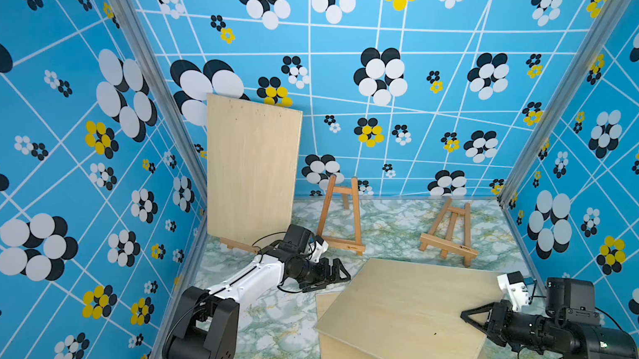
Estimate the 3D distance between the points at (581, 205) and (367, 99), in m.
0.700
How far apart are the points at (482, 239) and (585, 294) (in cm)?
61.7
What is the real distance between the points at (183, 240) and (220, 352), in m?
0.769
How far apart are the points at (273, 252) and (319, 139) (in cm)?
54.4
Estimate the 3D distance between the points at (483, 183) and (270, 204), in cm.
82.3
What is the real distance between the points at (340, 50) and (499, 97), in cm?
50.9
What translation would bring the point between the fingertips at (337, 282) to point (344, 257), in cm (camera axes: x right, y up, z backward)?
2.4, 5.2, -17.4
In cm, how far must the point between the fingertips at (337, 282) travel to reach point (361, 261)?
18.7
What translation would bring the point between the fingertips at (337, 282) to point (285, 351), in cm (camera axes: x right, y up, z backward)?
-14.6, -19.0, 2.5
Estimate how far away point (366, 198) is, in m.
1.264
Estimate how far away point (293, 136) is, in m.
0.844
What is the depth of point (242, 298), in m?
0.521
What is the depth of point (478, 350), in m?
0.583
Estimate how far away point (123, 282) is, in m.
0.802
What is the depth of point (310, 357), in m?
0.848
